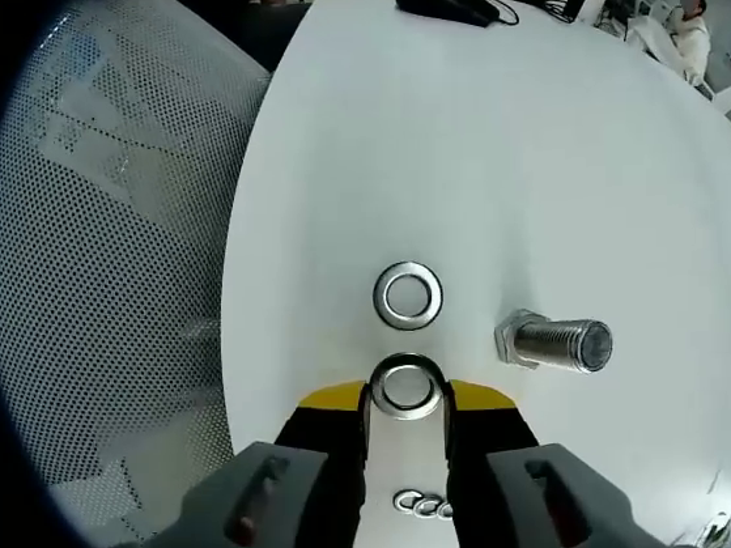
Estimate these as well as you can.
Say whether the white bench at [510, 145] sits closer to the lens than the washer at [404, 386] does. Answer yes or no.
no
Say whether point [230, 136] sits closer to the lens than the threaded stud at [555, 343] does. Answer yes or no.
no
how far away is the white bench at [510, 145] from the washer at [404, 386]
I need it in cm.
Straight line: 16.6 centimetres.
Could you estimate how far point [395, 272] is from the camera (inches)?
Around 5.9 inches.
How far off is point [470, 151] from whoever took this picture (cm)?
The camera is 15.7 centimetres from point [470, 151].
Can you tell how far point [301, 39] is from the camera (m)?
0.205 metres, roughly.
